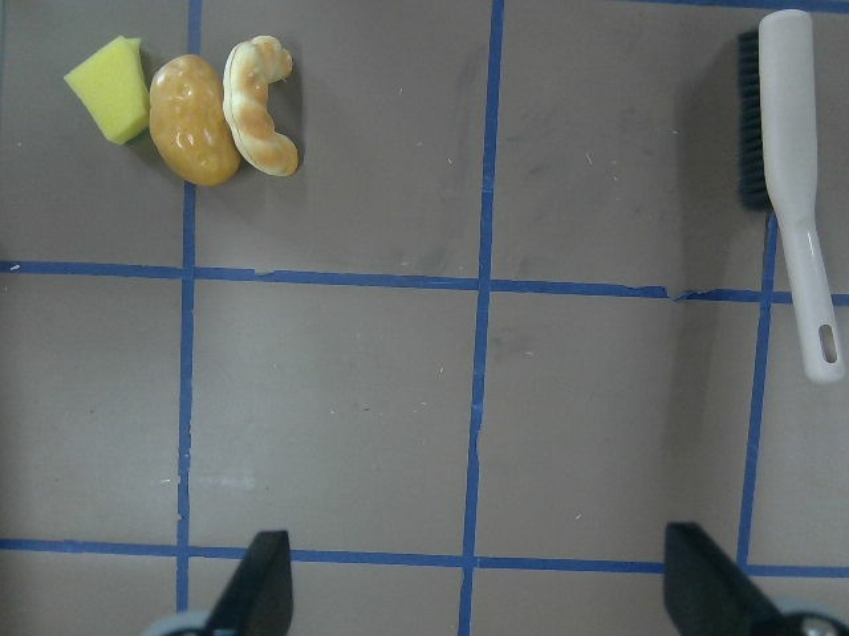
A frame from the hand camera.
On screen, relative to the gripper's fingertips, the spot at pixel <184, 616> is lower.
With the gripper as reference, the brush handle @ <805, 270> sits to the right.
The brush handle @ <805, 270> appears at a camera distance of 17.5 inches.
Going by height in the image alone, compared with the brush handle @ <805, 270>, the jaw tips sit lower.
